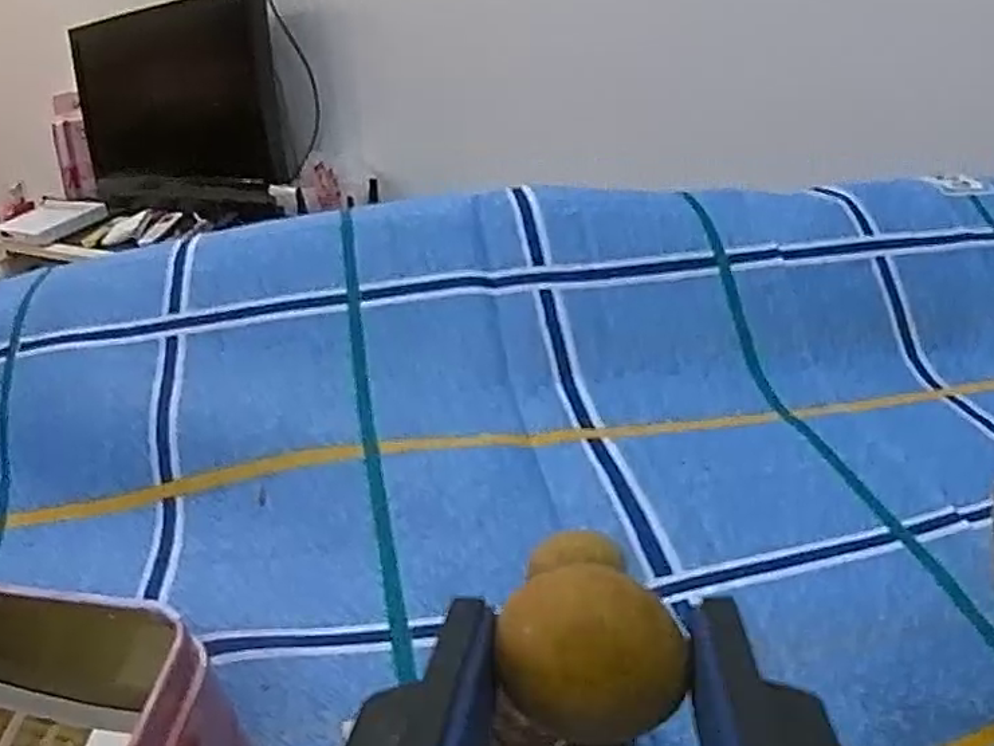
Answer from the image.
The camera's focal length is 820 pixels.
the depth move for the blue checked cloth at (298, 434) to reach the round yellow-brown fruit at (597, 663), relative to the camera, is closer
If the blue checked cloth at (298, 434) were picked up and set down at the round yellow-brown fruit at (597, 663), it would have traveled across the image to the right.
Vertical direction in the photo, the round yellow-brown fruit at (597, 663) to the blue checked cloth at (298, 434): up.
